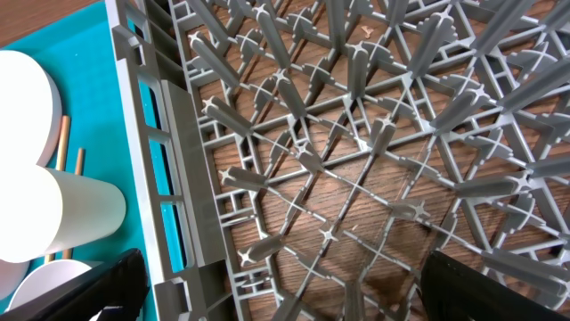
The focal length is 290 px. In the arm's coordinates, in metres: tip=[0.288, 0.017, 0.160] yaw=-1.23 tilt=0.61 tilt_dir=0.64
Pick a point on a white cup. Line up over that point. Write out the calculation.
White cup: pixel (64, 208)
Going straight down, the gripper lands at: (321, 227)
Error right in the image ≈ -0.193 m
Error up in the image ≈ 0.015 m
Image right, in the arm's axes = (cos(yaw), sin(yaw)) = (cos(-1.23), sin(-1.23)) = (0.334, -0.942)
Image up, in the arm's axes = (-sin(yaw), cos(yaw)) = (0.942, 0.334)
Move = error right · image right + error up · image up = -0.193 · (0.334, -0.942) + 0.015 · (0.942, 0.334) = (-0.050, 0.187) m
Goal = tip + move = (0.288, 0.017) + (-0.050, 0.187) = (0.238, 0.204) m
Distance to move = √((-0.050)² + 0.187²) = 0.194 m
Lined up before the move (within 0.02 m)? 0.194 ≥ 0.02, so no
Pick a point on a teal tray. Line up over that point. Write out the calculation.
Teal tray: pixel (69, 47)
Going straight down, the gripper lands at: (321, 227)
Error right in the image ≈ -0.315 m
Error up in the image ≈ 0.213 m
Image right, in the arm's axes = (cos(yaw), sin(yaw)) = (cos(-1.23), sin(-1.23)) = (0.334, -0.942)
Image up, in the arm's axes = (-sin(yaw), cos(yaw)) = (0.942, 0.334)
Move = error right · image right + error up · image up = -0.315 · (0.334, -0.942) + 0.213 · (0.942, 0.334) = (0.095, 0.368) m
Goal = tip + move = (0.288, 0.017) + (0.095, 0.368) = (0.383, 0.385) m
Distance to move = √(0.095² + 0.368²) = 0.380 m
Lined up before the move (within 0.02 m)? 0.380 ≥ 0.02, so no
